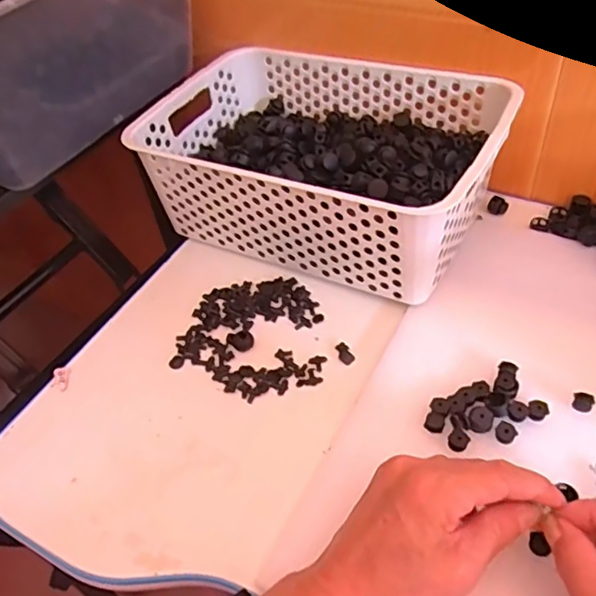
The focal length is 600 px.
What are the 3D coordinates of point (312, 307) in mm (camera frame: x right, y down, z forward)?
(12, 8, 523)

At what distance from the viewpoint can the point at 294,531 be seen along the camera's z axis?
38.9 cm

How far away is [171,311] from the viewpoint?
53.2cm

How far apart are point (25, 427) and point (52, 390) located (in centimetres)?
3.6

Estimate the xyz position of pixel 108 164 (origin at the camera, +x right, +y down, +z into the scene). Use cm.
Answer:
(-24.9, -17.6, 78.6)

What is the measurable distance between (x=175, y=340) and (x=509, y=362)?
0.271 m

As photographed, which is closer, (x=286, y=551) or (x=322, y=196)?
(x=286, y=551)

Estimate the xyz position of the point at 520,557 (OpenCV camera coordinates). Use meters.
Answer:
(0.134, 0.156, 0.359)

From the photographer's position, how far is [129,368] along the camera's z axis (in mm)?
499

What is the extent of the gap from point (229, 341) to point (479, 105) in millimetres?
314

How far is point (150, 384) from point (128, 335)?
0.058 metres

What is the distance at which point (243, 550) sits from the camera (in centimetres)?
38.7

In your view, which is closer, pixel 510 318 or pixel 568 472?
pixel 568 472

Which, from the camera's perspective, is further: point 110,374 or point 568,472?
point 110,374

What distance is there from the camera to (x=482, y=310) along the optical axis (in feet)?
1.609

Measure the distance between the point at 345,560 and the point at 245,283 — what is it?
0.287 m

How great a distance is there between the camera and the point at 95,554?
396mm

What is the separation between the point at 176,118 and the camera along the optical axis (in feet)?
1.931

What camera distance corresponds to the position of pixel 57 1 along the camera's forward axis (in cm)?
45.0

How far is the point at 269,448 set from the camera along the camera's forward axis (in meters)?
0.436

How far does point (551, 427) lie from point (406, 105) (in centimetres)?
33.3

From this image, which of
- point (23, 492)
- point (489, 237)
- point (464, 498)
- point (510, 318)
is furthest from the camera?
point (489, 237)

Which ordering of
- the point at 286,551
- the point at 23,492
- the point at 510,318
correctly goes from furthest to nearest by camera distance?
the point at 510,318 > the point at 23,492 > the point at 286,551
